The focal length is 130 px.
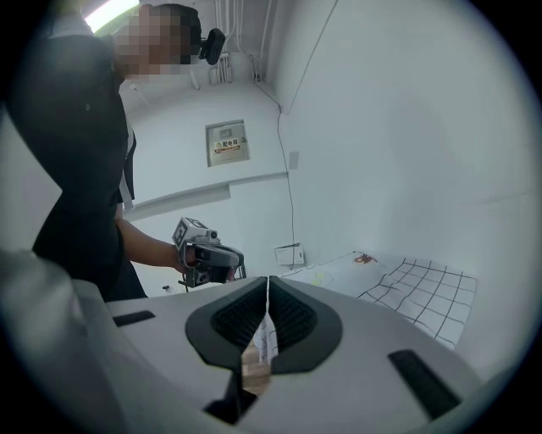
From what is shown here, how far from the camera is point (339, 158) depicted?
0.722 m

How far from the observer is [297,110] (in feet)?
3.292

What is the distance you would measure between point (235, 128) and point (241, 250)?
1.399 metres

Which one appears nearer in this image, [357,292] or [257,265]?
[357,292]

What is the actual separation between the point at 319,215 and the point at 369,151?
0.644 metres

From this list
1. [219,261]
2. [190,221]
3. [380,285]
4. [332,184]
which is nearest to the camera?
[219,261]

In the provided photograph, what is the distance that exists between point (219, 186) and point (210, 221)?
40.9 cm

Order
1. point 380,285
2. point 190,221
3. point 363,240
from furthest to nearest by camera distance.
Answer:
1. point 363,240
2. point 380,285
3. point 190,221

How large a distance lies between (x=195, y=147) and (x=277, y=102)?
45.56 inches

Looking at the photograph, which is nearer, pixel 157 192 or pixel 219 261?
pixel 219 261

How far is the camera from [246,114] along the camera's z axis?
4.226 feet

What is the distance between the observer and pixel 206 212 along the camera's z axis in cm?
133.9

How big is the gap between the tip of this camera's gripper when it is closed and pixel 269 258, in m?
1.321

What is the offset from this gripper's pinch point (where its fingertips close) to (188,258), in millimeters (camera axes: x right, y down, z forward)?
(-167, 36, 125)

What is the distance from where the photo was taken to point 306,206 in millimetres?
1238

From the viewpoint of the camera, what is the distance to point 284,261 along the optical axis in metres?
1.347

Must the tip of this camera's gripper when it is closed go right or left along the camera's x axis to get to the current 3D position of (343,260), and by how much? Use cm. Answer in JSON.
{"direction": "right", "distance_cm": 37.2}

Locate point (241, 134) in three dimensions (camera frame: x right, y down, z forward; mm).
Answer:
(-347, -932, 1309)

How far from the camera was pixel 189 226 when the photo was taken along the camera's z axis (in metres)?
0.250

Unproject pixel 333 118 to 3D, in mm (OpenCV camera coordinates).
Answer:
(391, -620, 655)

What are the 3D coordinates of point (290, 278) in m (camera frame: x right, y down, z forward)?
(0.081, 0.283, 0.536)

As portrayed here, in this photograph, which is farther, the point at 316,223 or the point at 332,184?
the point at 316,223

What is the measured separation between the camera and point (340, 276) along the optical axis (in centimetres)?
46.3

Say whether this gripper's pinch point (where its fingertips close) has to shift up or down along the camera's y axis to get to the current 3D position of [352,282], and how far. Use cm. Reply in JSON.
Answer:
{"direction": "down", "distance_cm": 19.9}

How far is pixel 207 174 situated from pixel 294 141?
96.6cm

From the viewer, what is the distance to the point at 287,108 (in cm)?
116.6

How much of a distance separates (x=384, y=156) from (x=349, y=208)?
1.221 feet
